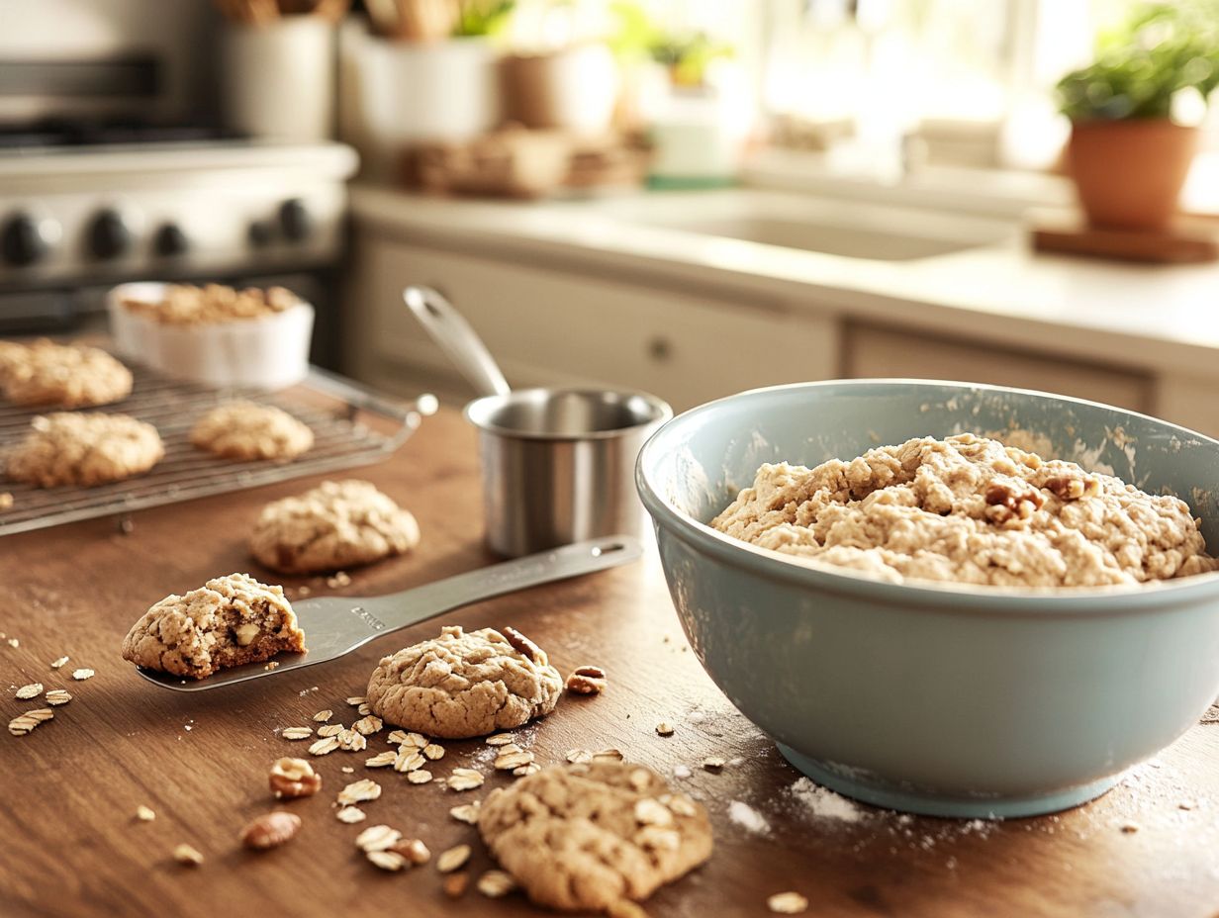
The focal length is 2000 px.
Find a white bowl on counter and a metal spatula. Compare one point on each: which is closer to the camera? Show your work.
White bowl on counter: at (215, 344), depth ~ 102.4 cm
Metal spatula: at (415, 608), depth ~ 72.6 cm
Comparison: 72.6 < 102.4
Closer: metal spatula
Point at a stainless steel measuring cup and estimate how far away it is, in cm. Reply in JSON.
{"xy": [546, 445], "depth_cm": 79.2}
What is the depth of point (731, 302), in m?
1.344
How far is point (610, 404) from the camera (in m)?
0.850
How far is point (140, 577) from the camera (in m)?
0.778
